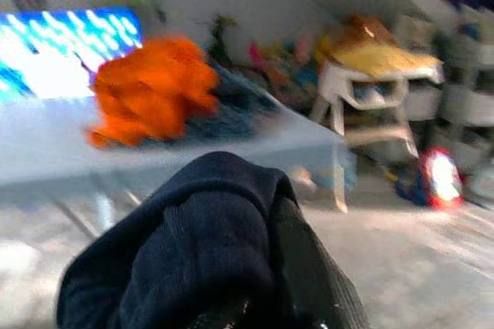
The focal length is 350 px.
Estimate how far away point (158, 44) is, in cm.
54.8
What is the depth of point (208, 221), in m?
0.067
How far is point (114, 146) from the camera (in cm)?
55.6
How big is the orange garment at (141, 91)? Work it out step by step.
Physical size: about 19.1 cm
Edges: (96, 94), (212, 88)
Apparent size = sqrt((212 - 96)^2 + (94 - 88)^2) = 116 px
